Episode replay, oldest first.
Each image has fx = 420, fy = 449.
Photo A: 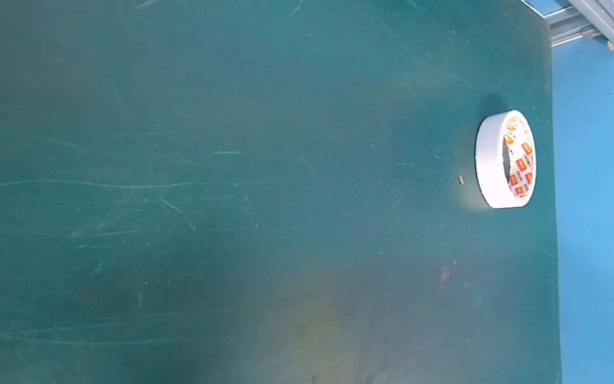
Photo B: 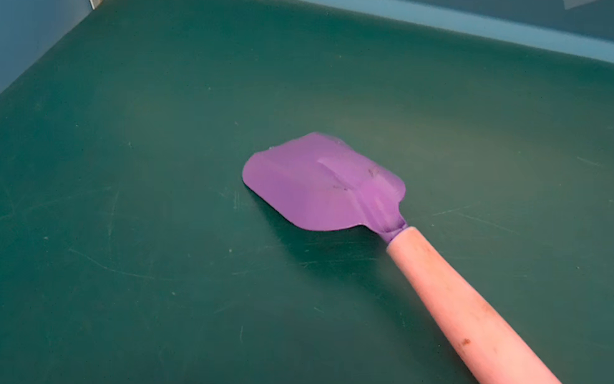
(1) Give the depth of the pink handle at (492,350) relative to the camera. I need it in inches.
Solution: 6.4
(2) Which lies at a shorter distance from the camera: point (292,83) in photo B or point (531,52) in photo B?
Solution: point (292,83) in photo B
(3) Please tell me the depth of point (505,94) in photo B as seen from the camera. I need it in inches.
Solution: 13.1
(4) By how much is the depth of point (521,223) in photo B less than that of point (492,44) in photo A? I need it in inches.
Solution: 8.9
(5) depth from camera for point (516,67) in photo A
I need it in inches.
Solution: 20.1
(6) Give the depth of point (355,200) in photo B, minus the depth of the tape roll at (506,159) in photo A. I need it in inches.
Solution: -9.1
